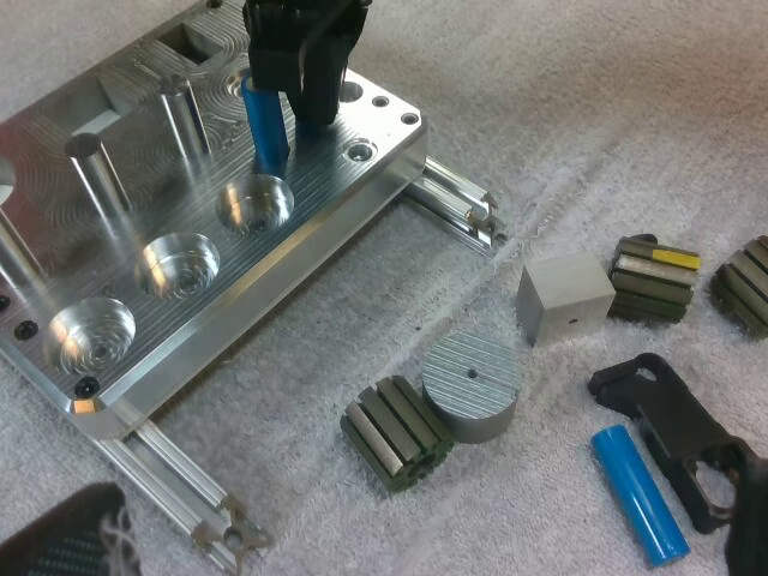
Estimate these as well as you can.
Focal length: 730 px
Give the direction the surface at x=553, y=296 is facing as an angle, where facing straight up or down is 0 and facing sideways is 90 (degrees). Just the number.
2
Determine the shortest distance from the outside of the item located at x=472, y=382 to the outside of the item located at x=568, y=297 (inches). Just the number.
1
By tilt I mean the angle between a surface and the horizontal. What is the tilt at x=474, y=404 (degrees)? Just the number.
4
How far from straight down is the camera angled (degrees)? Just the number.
35
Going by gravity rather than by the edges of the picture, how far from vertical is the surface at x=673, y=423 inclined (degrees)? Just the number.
84
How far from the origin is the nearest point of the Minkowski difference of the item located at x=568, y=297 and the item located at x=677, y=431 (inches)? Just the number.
1
